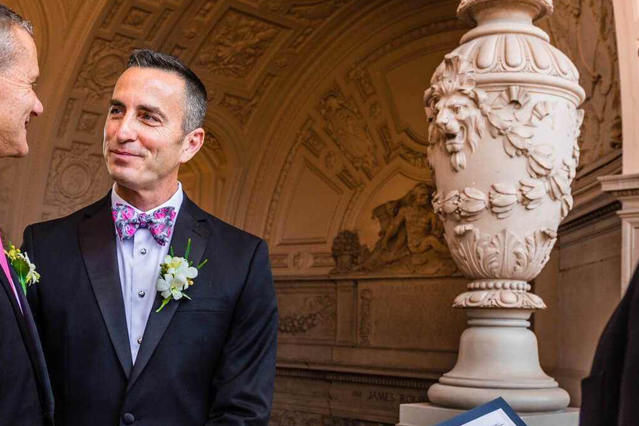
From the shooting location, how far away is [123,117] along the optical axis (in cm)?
225

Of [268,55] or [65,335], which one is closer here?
[65,335]

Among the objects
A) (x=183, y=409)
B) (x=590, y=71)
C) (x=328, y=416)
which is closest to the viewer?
(x=183, y=409)

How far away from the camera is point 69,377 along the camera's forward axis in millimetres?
2005

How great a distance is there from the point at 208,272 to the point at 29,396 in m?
0.62

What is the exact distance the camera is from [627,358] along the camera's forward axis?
708mm

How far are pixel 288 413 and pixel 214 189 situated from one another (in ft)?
14.2

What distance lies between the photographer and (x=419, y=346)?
41.4 feet

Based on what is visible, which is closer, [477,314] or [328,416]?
[477,314]

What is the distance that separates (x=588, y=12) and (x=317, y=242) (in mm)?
8829

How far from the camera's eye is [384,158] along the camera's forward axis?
45.5ft

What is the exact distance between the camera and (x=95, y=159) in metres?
13.3

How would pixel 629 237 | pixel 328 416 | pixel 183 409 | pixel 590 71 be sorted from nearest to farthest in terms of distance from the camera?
1. pixel 183 409
2. pixel 629 237
3. pixel 590 71
4. pixel 328 416

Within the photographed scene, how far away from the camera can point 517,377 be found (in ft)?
11.1

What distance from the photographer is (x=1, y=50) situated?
1822mm

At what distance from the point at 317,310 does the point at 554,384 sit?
10.9 meters

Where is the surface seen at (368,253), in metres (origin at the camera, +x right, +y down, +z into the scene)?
(0.80, 0.67, 13.81)

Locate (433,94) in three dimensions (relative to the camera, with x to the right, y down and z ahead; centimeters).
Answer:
(45, -46, 335)

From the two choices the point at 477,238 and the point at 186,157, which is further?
the point at 477,238

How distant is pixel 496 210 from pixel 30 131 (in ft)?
36.4

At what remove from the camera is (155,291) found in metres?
2.10

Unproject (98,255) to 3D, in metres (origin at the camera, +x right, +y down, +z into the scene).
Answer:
(-0.56, 0.11, 2.11)

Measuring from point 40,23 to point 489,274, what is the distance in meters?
11.2
